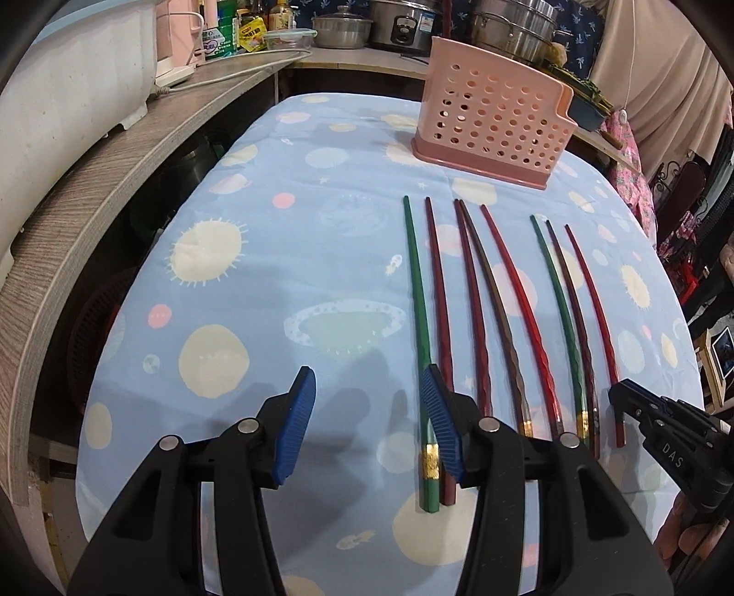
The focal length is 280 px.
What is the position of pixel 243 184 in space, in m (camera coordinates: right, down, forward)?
(-0.119, -0.108, 0.236)

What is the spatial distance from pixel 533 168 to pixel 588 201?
13.8 cm

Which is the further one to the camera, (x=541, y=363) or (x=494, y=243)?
(x=494, y=243)

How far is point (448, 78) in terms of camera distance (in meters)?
0.21

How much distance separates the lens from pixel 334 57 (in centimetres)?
50.3

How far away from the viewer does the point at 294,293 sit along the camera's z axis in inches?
7.06

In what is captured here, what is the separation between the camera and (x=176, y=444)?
6.1 centimetres

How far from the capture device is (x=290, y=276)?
186 millimetres

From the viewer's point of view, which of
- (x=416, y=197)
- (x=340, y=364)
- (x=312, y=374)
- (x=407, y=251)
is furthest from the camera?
(x=416, y=197)

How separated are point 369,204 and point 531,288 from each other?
0.15m

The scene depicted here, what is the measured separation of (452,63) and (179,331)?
0.32 metres

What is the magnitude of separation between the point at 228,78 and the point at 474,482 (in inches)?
19.50

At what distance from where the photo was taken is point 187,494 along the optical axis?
51mm

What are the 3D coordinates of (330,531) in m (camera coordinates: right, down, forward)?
(-0.019, 0.119, 0.106)

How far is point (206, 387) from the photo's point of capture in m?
0.14

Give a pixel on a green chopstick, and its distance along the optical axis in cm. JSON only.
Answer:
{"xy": [419, 294], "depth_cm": 18.9}

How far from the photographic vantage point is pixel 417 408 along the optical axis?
148mm

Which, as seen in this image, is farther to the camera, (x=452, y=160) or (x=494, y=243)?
(x=452, y=160)
